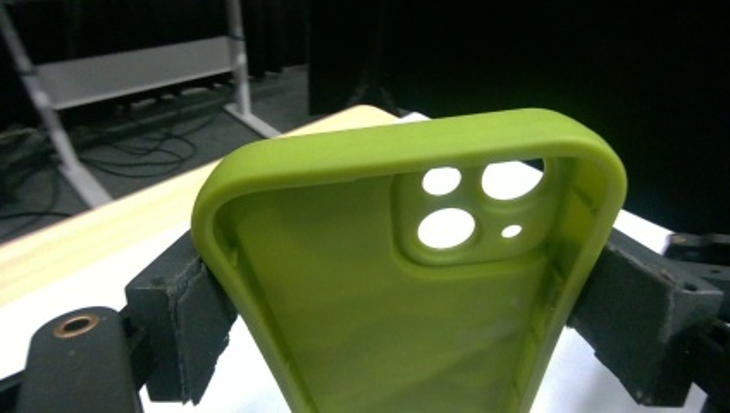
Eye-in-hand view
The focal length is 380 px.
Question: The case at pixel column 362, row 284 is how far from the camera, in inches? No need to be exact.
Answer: 3

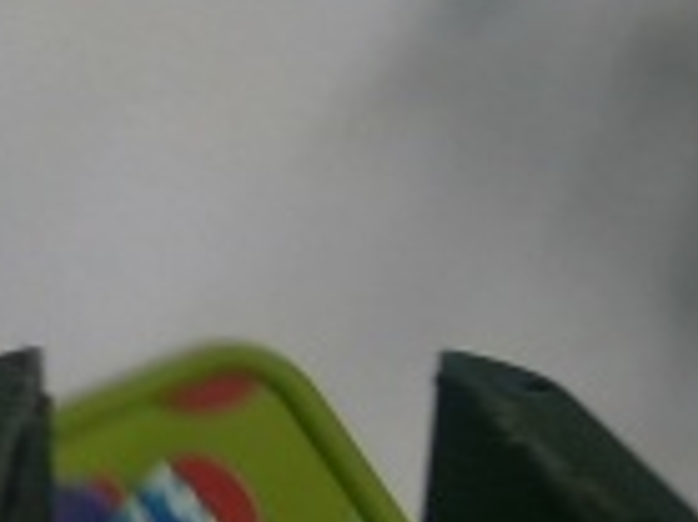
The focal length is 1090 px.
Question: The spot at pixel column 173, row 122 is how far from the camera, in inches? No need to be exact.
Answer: 9

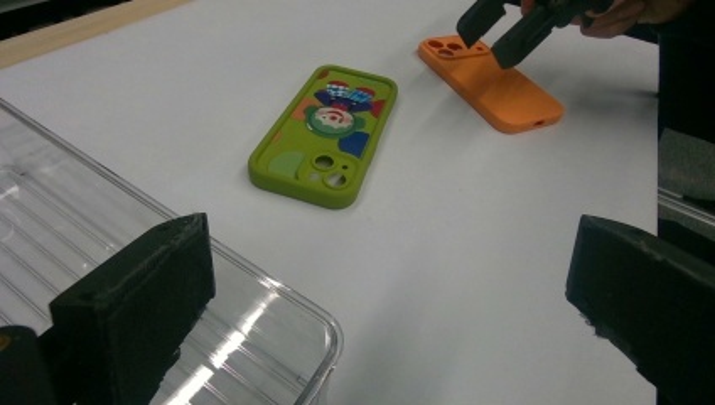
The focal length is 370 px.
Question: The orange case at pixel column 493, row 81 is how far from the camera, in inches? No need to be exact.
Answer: 14

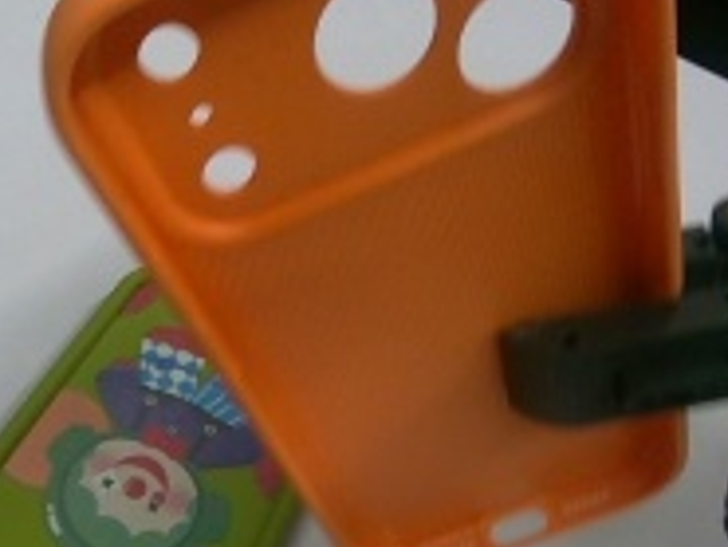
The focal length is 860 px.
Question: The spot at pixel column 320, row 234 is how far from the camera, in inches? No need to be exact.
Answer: 5

